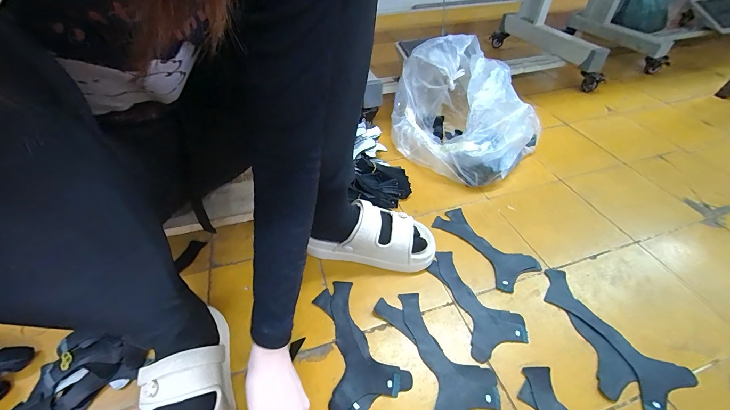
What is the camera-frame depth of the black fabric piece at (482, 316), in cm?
53.1
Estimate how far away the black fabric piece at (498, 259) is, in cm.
60.9
